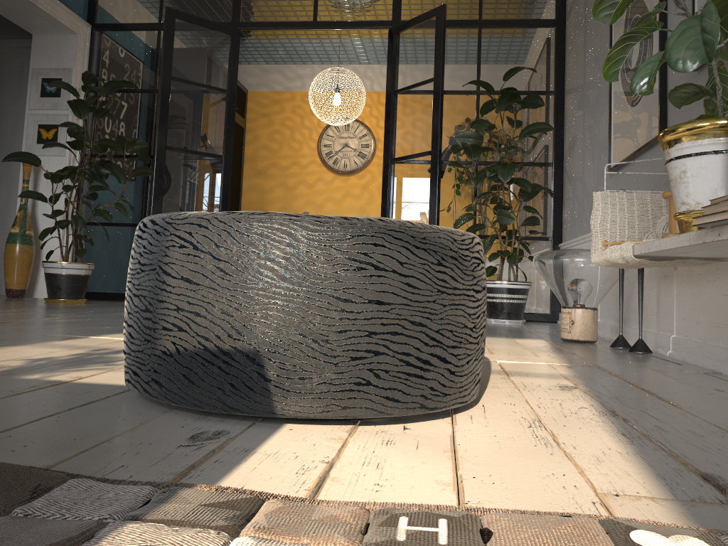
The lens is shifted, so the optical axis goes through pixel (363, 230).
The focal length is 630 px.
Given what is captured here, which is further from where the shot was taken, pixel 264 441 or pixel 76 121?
pixel 76 121

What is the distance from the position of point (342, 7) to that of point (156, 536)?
5.16m

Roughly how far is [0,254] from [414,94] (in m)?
3.93

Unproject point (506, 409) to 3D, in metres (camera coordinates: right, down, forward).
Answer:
(0.27, 0.35, 1.21)

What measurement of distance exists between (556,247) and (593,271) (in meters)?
2.07

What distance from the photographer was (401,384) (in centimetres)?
101

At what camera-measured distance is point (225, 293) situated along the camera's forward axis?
986mm

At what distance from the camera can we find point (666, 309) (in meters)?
2.53

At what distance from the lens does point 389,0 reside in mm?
5166

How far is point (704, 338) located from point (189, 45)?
14.0 feet

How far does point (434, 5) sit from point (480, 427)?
15.2 feet

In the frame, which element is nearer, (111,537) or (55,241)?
(111,537)

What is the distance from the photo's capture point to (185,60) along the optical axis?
16.4 ft

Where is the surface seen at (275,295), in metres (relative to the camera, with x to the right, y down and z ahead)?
(-0.14, 0.10, 0.97)

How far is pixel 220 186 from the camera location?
5129 millimetres

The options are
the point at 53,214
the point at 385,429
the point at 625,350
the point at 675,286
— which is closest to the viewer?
the point at 385,429

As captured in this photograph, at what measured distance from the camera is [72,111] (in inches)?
207

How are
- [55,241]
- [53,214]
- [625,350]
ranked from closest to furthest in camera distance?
[625,350], [53,214], [55,241]

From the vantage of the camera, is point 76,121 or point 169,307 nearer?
point 169,307

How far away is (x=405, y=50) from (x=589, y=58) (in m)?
1.48

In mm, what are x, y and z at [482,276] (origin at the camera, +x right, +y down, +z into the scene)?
(226, 88, 1201)

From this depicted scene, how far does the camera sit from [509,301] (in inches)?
169

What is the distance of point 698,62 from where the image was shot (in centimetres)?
149
